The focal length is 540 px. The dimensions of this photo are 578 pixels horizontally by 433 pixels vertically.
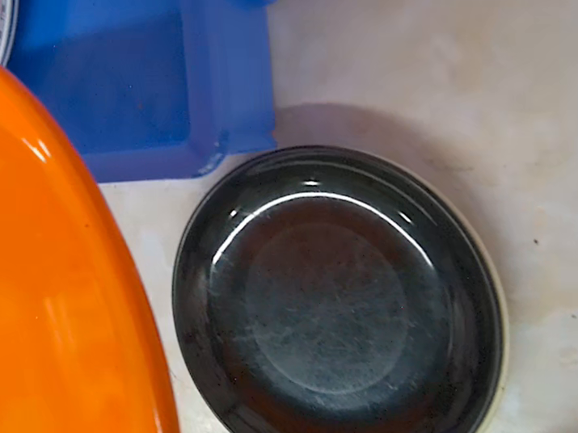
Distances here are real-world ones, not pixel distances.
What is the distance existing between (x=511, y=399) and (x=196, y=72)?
0.191 metres

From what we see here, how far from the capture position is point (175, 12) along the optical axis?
29.2cm

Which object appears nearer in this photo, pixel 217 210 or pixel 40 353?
pixel 40 353

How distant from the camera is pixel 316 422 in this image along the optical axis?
28.5 cm

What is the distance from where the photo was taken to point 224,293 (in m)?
0.296

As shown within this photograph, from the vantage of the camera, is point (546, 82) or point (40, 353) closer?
point (40, 353)

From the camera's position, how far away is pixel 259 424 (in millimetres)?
292

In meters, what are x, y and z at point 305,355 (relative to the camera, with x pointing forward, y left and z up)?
(0.288, -0.005, -0.066)

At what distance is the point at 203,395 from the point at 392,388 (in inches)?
3.86

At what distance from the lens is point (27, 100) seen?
3.67 inches

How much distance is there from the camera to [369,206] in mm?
257

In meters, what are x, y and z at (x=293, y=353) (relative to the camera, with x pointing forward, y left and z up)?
(0.290, 0.000, -0.065)

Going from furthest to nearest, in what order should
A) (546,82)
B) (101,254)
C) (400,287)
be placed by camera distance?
1. (400,287)
2. (546,82)
3. (101,254)

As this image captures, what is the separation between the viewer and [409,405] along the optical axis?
26.8 centimetres

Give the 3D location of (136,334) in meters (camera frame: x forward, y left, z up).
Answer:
(0.088, 0.026, -0.018)

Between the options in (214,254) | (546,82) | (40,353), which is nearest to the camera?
(40,353)

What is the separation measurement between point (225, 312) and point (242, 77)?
0.120 metres

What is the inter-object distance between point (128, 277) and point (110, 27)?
259 millimetres

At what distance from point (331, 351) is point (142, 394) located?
0.659 ft

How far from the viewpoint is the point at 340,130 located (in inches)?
10.85

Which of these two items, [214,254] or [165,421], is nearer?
[165,421]

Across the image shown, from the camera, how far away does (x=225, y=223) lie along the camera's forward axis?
28.2 cm

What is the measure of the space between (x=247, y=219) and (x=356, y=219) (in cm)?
5.4
